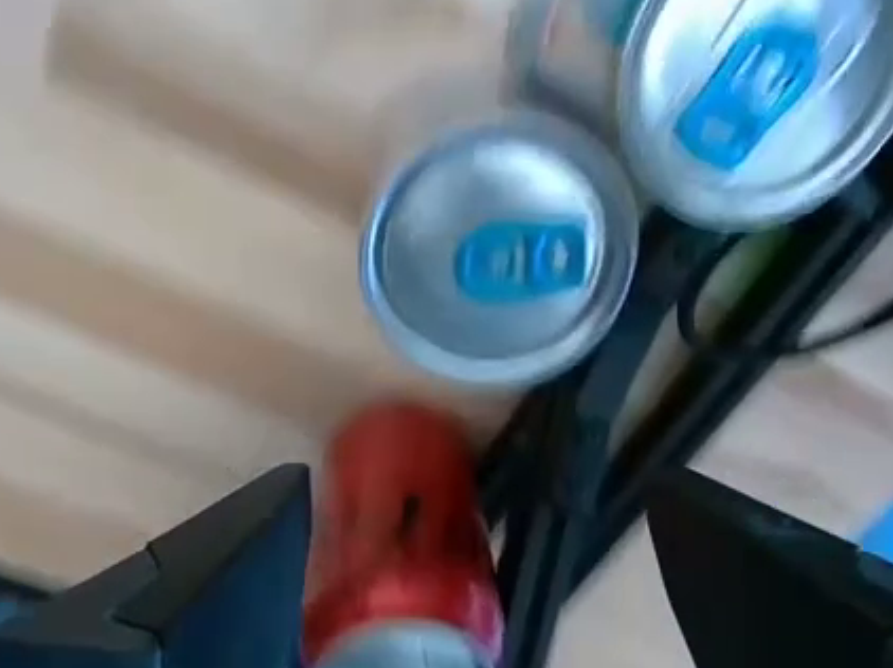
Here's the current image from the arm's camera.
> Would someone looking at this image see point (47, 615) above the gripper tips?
No
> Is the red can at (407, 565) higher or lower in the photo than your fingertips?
Lower
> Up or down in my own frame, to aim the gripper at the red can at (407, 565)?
Down
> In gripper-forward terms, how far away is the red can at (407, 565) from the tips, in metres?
0.08 metres
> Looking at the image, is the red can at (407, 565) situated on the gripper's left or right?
Left
